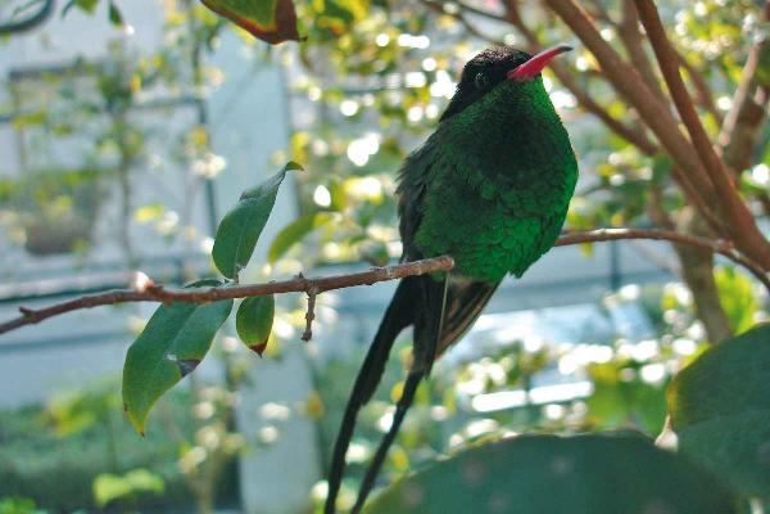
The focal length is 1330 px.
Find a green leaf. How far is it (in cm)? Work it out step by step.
Pixel: (168, 351)
Opposite edges: (125, 409), (220, 283)
Span in the image = √((220 - 125)² + (409 - 283)²) = 158 px
True span ≈ 3.3 cm
Distance = focal length · true span / span in the image = 1330 · 3.3 / 158 = 27.8 cm
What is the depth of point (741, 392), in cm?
26.7
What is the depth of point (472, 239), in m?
0.385
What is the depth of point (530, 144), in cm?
37.6
